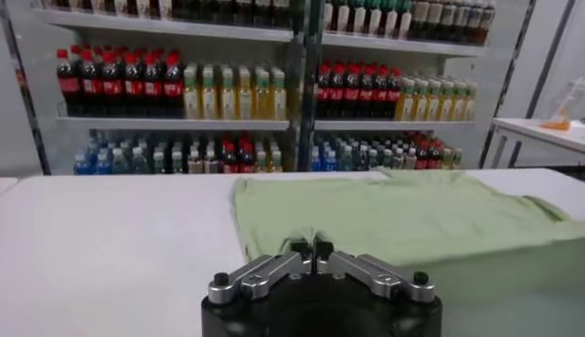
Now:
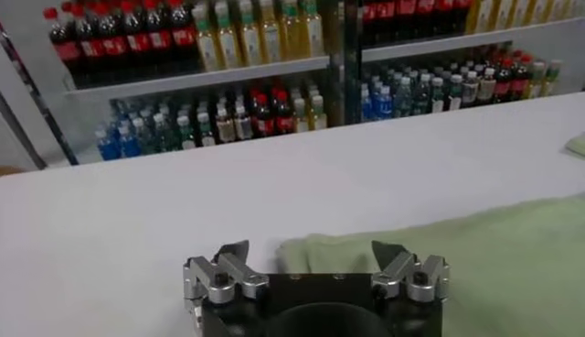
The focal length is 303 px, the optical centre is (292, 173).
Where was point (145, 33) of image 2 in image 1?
[141, 81]
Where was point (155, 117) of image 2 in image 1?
[134, 150]
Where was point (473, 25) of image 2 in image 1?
[399, 114]
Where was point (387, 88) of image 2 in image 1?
[333, 152]
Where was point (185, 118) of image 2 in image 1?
[160, 154]
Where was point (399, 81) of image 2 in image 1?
[344, 148]
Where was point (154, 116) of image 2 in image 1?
[133, 149]
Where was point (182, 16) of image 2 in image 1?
[174, 73]
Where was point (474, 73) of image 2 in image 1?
[401, 150]
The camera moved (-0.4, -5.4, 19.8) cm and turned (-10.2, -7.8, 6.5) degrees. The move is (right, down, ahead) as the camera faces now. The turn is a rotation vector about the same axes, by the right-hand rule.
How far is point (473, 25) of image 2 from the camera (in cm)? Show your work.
Same point in image 1: (399, 114)
Lens distortion: small
Without the rotation = (399, 114) rotated by (10.2, 7.8, -6.5) degrees = (444, 34)
Parallax in x = 444 − 473 = -29 px
Pixels from centre = 444 − 292 = 152 px
Depth = (focal length × move right − pixels from centre × move ahead) ÷ parallax = (303 × (-0.4) − 152 × 19.8) ÷ (-29) = (-121.2 − 3009.6) ÷ (-29) = -3130.8 ÷ (-29) = 108.0 cm
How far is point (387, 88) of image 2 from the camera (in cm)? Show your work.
Same point in image 1: (333, 152)
Lens distortion: small
Without the rotation = (333, 152) rotated by (10.2, 7.8, -6.5) degrees = (372, 88)
Parallax in x = 372 − 387 = -15 px
Pixels from centre = 372 − 292 = 80 px
Depth = (focal length × move right − pixels from centre × move ahead) ÷ parallax = (303 × (-0.4) − 80 × 19.8) ÷ (-15) = (-121.2 − 1584) ÷ (-15) = -1705.2 ÷ (-15) = 113.7 cm
